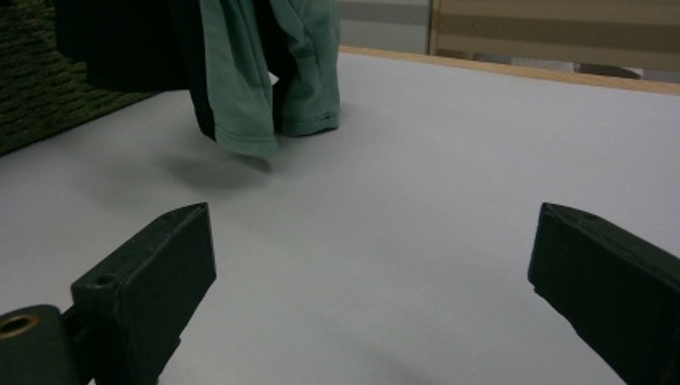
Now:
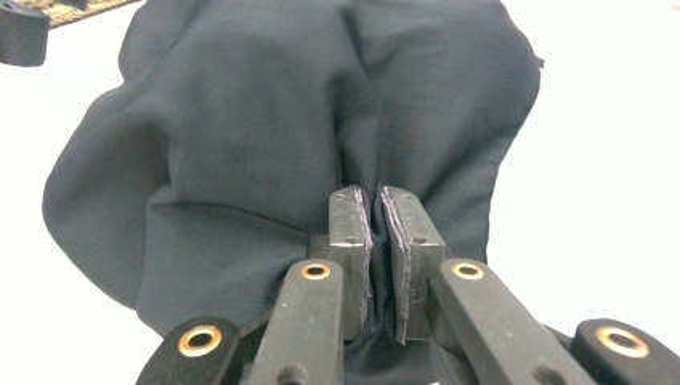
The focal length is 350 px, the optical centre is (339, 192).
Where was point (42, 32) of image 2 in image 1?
moved
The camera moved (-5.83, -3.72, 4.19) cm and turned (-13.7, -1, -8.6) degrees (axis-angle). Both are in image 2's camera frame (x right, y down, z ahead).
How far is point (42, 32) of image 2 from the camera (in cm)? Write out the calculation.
Same point in image 1: it moved, so can't triangulate
Depth ≈ 13.3 cm
